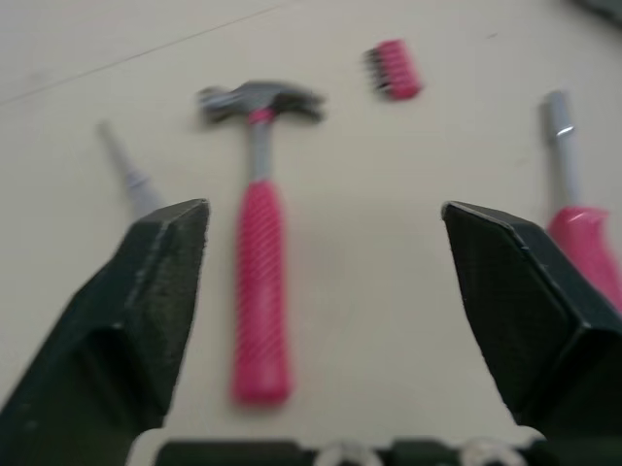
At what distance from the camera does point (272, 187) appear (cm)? 20.9 centimeters.
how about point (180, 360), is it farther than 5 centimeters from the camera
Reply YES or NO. YES.
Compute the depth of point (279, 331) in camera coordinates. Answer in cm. 15.6 centimeters.
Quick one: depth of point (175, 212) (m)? 0.083 meters.
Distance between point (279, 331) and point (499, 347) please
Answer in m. 0.099 meters.
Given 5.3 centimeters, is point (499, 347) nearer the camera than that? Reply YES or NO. NO.
